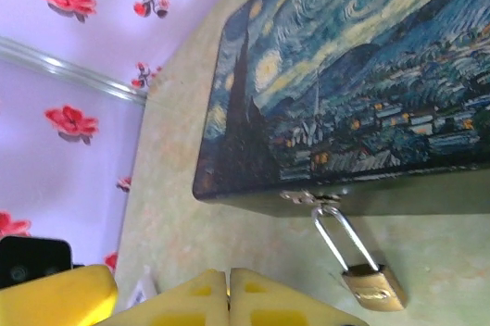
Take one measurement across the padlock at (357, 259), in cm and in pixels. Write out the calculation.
Physical span: about 7.7 cm
Opposite edges: (322, 204), (390, 311)
Span in the image = sqrt((390 - 322)^2 + (311 - 204)^2) = 127 px
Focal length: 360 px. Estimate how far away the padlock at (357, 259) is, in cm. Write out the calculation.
Distance from the camera = focal length * physical span / span in the image = 360 * 7.7 / 127 = 21.8 cm
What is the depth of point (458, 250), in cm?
19.5
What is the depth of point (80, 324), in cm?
10.6
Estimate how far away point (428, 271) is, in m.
0.206
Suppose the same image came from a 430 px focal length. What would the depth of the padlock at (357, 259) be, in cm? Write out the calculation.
Distance from the camera = focal length * physical span / span in the image = 430 * 7.7 / 127 = 26.1 cm
